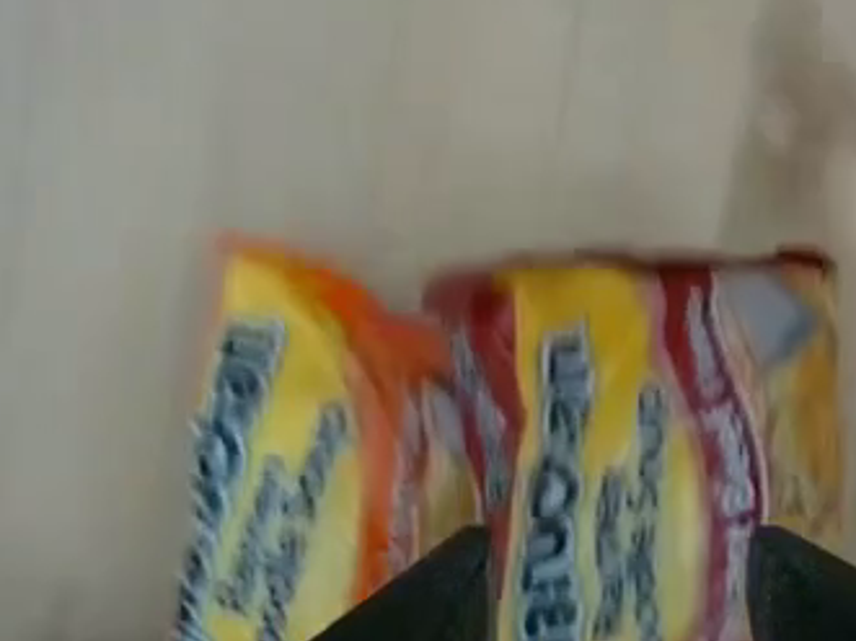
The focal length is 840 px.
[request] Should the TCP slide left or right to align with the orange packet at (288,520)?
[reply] left
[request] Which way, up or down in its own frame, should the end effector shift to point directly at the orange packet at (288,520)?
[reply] down
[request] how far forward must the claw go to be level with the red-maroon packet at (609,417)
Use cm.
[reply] 7.5 cm
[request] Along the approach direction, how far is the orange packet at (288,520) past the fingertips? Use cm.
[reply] 7.8 cm
